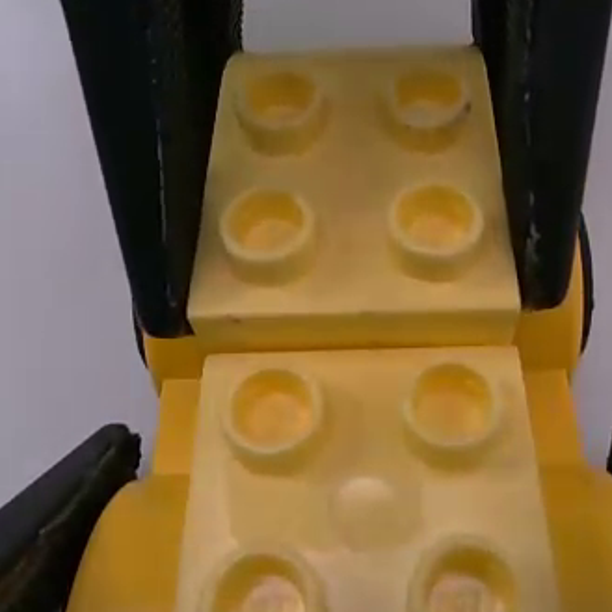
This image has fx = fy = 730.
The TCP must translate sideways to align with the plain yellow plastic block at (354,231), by 0.1 inches to the left.
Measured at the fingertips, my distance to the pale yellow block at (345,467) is 1.4 inches.
